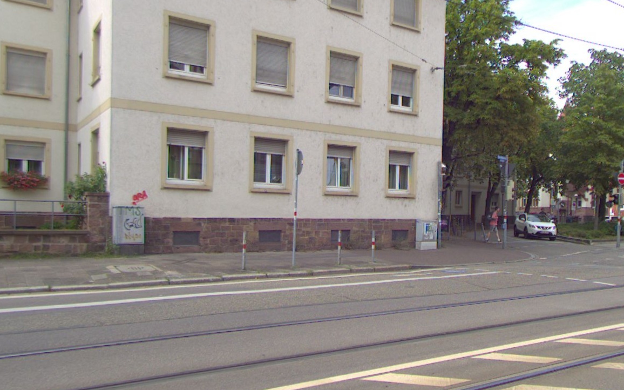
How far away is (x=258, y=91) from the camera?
16686 mm

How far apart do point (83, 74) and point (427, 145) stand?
40.3 feet

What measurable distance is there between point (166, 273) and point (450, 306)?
632cm

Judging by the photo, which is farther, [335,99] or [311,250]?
[335,99]

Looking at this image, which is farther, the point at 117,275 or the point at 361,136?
the point at 361,136

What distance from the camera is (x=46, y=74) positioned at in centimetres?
1910

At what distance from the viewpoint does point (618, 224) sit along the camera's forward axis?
34632 mm

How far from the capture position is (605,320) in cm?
720

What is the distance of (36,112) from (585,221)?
1360 inches

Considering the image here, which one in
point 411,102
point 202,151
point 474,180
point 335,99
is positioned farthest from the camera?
point 474,180

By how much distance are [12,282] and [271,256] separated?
6264mm

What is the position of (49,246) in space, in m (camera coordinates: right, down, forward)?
(-6.59, 1.24, 13.66)

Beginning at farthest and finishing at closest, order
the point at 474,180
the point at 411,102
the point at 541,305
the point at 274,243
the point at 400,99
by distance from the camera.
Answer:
the point at 474,180
the point at 400,99
the point at 411,102
the point at 274,243
the point at 541,305

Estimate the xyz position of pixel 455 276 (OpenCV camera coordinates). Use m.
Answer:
(3.17, 1.72, 11.49)

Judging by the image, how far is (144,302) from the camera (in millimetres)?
7794

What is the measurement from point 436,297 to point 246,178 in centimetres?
896

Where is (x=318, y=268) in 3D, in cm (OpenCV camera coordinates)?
(17, 181, 1360)

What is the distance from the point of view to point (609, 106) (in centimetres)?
3395

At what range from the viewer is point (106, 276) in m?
10.8

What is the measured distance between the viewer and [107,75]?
1441 centimetres

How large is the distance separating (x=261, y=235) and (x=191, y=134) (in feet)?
12.0

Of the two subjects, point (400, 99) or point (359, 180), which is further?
point (400, 99)

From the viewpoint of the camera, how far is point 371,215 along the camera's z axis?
19060mm
